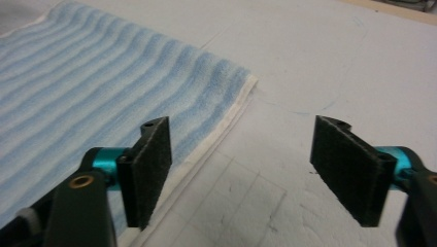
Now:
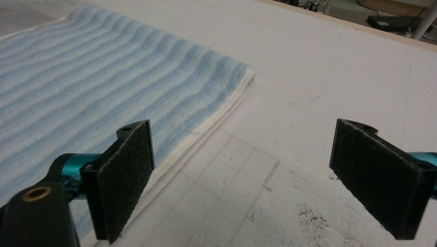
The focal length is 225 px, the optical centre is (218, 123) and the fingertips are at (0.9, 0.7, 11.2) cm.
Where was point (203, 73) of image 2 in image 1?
[197, 81]
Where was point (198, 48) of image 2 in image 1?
[190, 51]
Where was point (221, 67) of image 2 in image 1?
[217, 74]
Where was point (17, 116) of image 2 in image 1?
out of view
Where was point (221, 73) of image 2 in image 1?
[218, 82]
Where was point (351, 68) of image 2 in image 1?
[371, 62]
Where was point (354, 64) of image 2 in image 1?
[374, 57]
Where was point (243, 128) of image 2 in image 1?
[244, 149]
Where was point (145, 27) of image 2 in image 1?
[131, 26]
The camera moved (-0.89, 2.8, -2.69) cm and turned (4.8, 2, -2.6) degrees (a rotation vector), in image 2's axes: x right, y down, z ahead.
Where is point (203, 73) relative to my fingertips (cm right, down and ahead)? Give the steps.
Match in image 1: (197, 81)
Lens distortion: small
Corrected for the turn = (197, 81) rotated by (-4.8, -2, 2.6) degrees = (191, 99)
Parallax in y = 99 - 73 = 26 px
Pixels from centre = 99 - 123 = -24 px
Depth = (focal length * move down - pixels from centre * move ahead) / parallax = (225 * 2.8 - (-24) * (-2.69)) / 26 = (630 - 64.56) / 26 = 565.44 / 26 = 21.7 cm
Right of the camera = (x - centre x) * depth / focal length = (203 - 218) * 21.7 / 225 = -1.4 cm
Down from the camera = (y - centre y) * depth / focal length = (73 - 123) * 21.7 / 225 = -4.8 cm
Offset = (right, down, depth) - fingertips = (-1.4, -4.8, 21.7) - (0.9, 0.7, 11.2) = (-2.3, -5.5, 10.5) cm
Between the fingers? no
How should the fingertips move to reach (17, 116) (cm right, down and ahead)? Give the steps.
Match in image 1: out of view, so can't triangulate
Depth by eye ≈ 18.0 cm
Right of the camera ≈ -16.3 cm
Down from the camera ≈ -0.5 cm
Offset = (right, down, depth) - fingertips = (-16.3, -0.5, 18.0) - (0.9, 0.7, 11.2) = (-17.2, -1.2, 6.8) cm
Between the fingers? no
